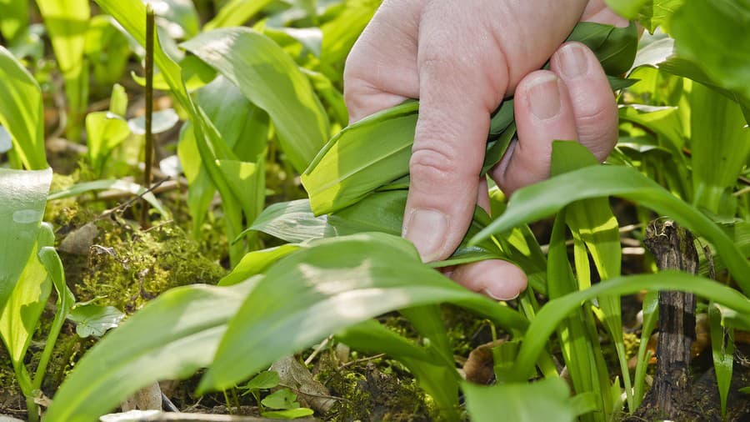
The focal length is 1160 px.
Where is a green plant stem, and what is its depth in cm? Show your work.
Location: (48, 349)
Edge pixels: (34, 389), (62, 308)
Apparent span = sqrt((62 - 34)^2 + (389 - 308)^2) = 86 px
Actual span: about 2.6 cm
Depth = focal length * actual span / apparent span = 1160 * 2.6 / 86 = 35.1 cm
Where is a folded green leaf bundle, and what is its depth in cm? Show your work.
Location: (397, 125)
Edge pixels: (307, 188), (637, 40)
Apparent span = sqrt((637 - 307)^2 + (188 - 40)^2) = 362 px
Actual span: about 11.4 cm
Depth = focal length * actual span / apparent span = 1160 * 11.4 / 362 = 36.5 cm
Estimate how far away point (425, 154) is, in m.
0.342
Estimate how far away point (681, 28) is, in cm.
27.7
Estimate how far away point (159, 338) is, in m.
0.272
